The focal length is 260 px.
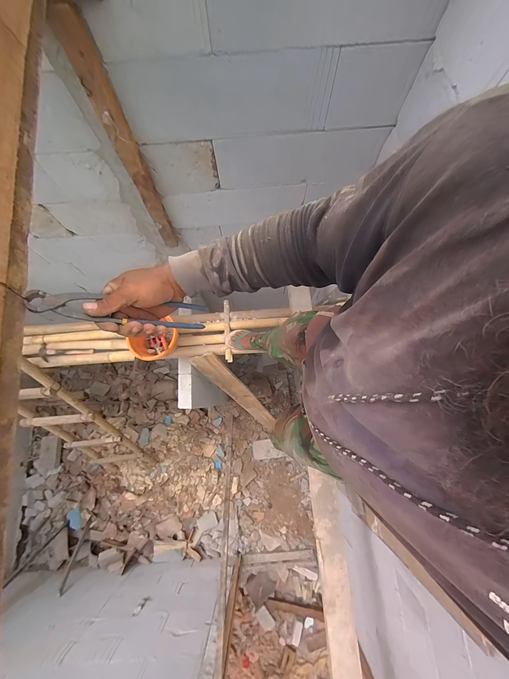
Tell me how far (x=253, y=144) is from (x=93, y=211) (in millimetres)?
720

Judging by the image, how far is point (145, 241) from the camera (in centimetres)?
134.2

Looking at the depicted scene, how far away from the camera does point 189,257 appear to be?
405 millimetres

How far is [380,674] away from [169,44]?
2.71 m

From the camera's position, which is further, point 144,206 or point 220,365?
point 220,365

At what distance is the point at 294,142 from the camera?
0.92m

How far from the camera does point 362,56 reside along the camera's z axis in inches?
28.39

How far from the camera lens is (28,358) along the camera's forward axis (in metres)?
1.49

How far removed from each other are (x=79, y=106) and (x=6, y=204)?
0.66 metres

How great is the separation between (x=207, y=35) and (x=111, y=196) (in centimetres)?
62.9

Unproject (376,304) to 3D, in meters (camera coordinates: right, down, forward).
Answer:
(0.105, -0.030, 0.227)

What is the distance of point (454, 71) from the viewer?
590mm

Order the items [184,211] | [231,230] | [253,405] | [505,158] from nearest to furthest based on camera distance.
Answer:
[505,158] < [184,211] < [231,230] < [253,405]

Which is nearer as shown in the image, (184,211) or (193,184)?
(193,184)

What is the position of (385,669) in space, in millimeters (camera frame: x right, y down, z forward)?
(663, 1661, 1270)

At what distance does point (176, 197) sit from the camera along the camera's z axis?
109.8cm

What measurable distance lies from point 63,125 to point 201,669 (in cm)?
280.6

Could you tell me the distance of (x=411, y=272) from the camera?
0.19 meters

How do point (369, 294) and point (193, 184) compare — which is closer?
point (369, 294)

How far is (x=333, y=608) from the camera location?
3.455 ft

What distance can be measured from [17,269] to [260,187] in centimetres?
99.0

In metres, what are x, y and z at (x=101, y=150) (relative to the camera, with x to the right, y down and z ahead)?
(-0.493, -0.608, 0.874)

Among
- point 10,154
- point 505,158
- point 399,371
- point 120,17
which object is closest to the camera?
point 505,158
